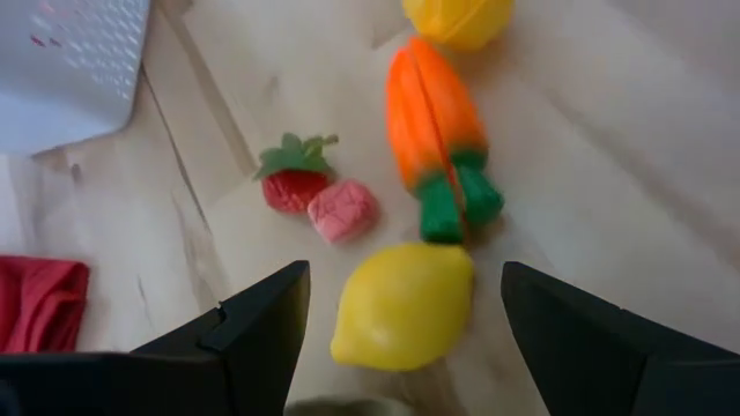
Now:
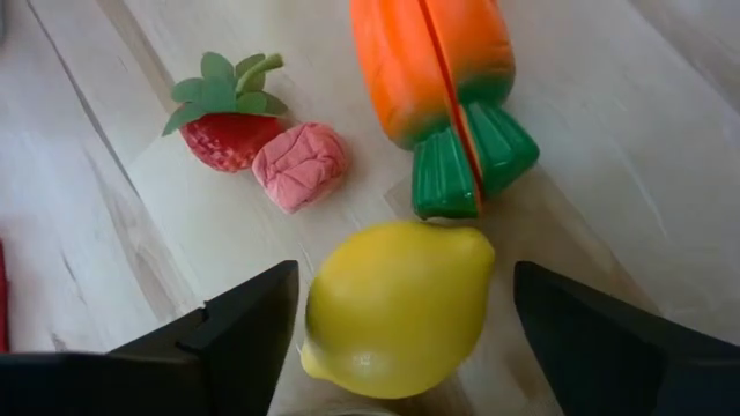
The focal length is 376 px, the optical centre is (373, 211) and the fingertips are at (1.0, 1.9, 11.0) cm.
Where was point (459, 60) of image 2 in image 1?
[451, 138]
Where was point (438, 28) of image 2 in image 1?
[438, 119]
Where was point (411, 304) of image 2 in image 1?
[416, 296]
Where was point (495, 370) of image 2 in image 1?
[478, 368]
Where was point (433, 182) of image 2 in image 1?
[432, 215]
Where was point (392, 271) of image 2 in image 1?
[404, 273]
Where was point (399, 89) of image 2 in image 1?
[413, 155]
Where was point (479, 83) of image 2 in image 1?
[464, 153]
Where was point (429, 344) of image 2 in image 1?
[427, 326]
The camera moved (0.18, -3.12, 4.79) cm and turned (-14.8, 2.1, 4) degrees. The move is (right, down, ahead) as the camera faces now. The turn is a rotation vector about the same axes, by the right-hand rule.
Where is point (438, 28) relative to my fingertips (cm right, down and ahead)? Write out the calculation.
Match in image 1: (438, 119)
Lens distortion: small, but the shift is too small to rely on once the turn is undone
Depth by eye ≈ 9.1 cm
Right of the camera = (x − centre x) × depth ÷ focal length = (438 − 373) × 9.1 ÷ 376 = 1.6 cm
Down from the camera = (y − centre y) × depth ÷ focal length = (28 − 211) × 9.1 ÷ 376 = -4.4 cm
Offset = (right, down, depth) − fingertips = (1.6, -4.4, 9.1) − (1.0, 1.9, 11.0) = (0.6, -6.3, -1.9) cm
Between the fingers? no
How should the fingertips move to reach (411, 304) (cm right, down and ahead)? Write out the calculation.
Match in image 1: (416, 296)
Lens distortion: small
Without the rotation = (416, 296) rotated by (14.8, -2.1, -4) degrees = (404, 195)
Parallax in y = 195 − 304 = -109 px
Pixels from centre = 195 − 211 = -16 px
Depth = (focal length × move down − pixels from centre × move ahead) ÷ parallax = (376 × (-3.12) − (-16) × 4.79) ÷ (-109) = (-1173.12 − (-76.64)) ÷ (-109) = -1096.48 ÷ (-109) = 10.1 cm
Right of the camera = (x − centre x) × depth ÷ focal length = (411 − 373) × 10.1 ÷ 376 = 1.0 cm
Down from the camera = (y − centre y) × depth ÷ focal length = (304 − 211) × 10.1 ÷ 376 = 2.5 cm
Offset = (right, down, depth) − fingertips = (1.0, 2.5, 10.1) − (1.0, 1.9, 11.0) = (0.0, 0.6, -0.9) cm
Between the fingers? yes
